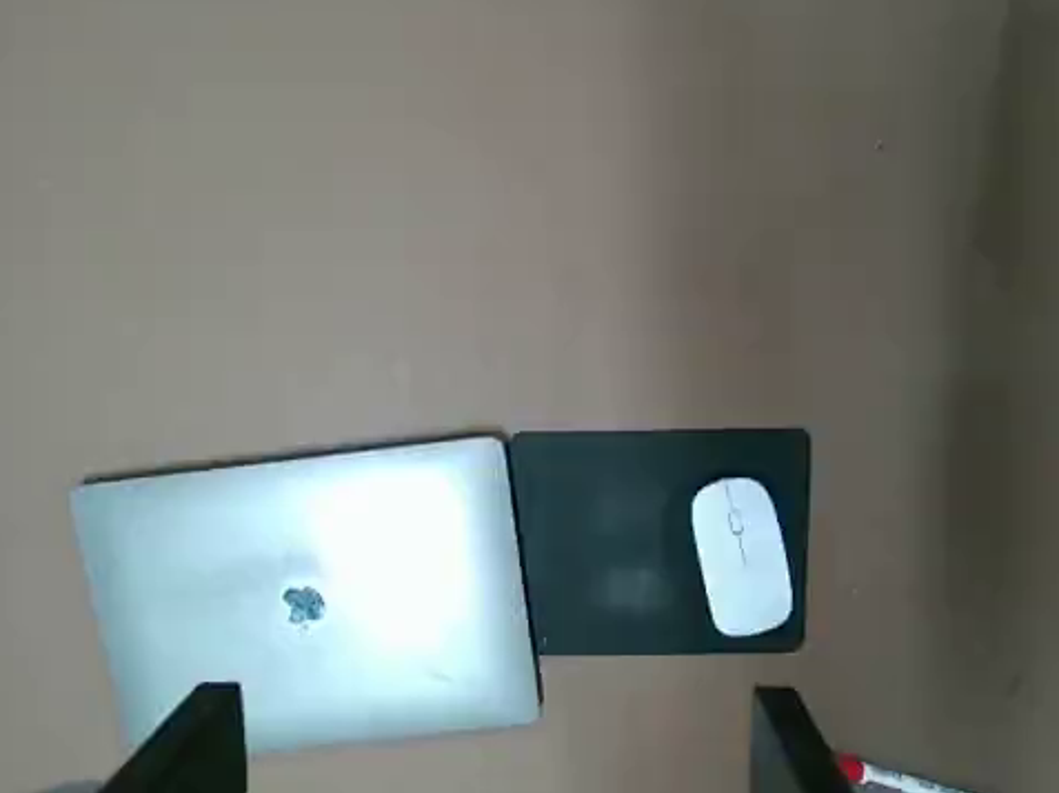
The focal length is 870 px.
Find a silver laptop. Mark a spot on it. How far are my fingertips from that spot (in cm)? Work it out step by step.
Where the fingertips would meet: pixel (504, 698), depth ≈ 15.6 cm
Silver laptop: pixel (347, 585), depth ≈ 60.1 cm
Ahead = object depth − fingertip depth = 60.1 − 15.6 = 44.5 cm
Right of the fingertips ≈ -13.3 cm
Down from the fingertips ≈ 6.6 cm
Straight-line distance = √(ahead² + right² + down²) = √(44.5² + (-13.3)² + 6.6²) = 46.9 cm
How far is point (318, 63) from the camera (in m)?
0.556
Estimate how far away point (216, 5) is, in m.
0.550
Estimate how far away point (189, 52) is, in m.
0.555
